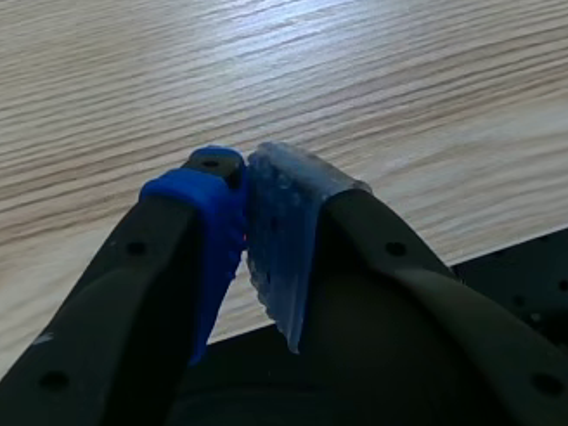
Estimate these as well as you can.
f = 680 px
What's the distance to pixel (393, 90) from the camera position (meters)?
0.188 meters.
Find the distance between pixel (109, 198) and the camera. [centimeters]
16.7 centimeters.
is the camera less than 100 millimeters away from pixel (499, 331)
Yep.
